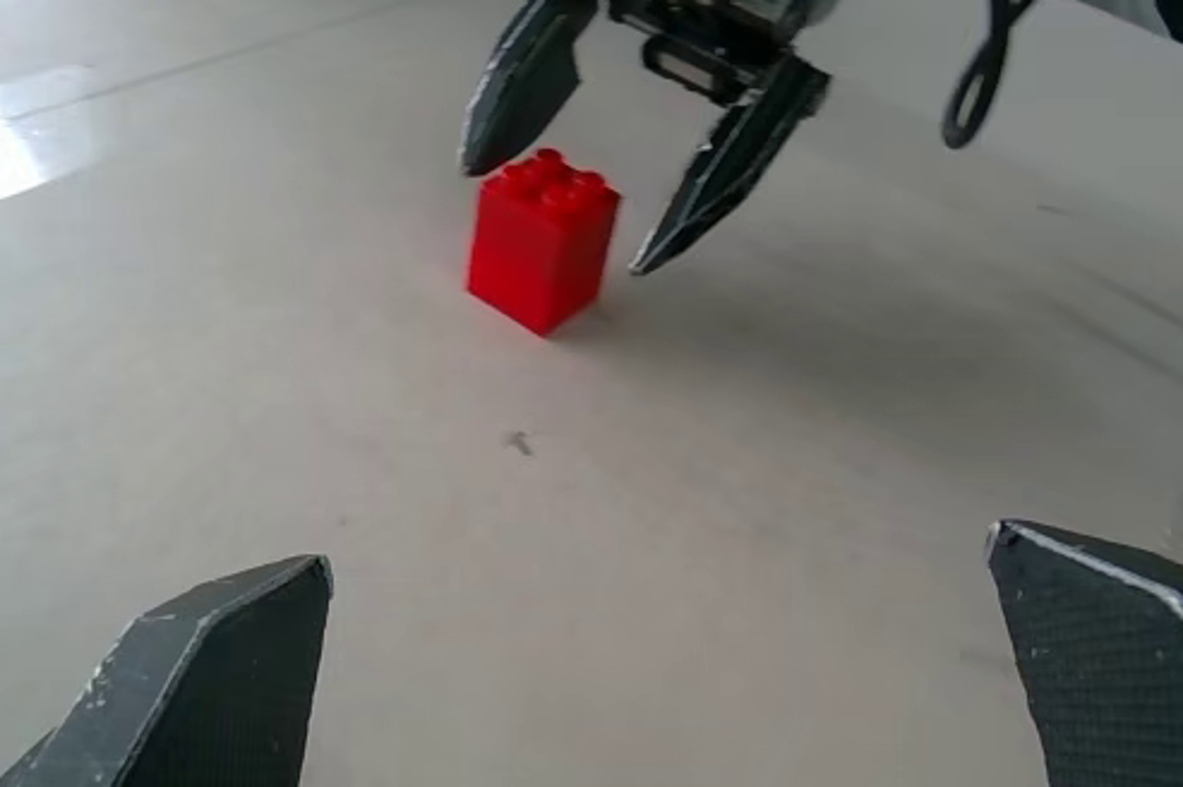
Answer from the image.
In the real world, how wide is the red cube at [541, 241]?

3.9 centimeters

